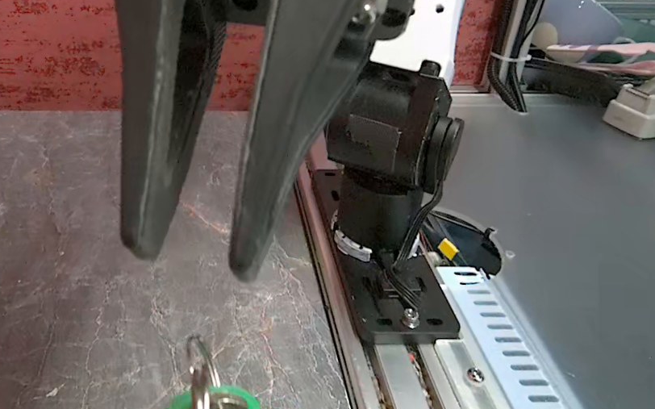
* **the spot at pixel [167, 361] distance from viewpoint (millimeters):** 361
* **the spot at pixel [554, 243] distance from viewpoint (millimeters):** 528
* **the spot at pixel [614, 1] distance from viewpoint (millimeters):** 1177
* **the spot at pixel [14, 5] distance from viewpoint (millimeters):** 590
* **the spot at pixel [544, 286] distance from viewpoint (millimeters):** 479
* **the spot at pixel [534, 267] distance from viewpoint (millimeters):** 497
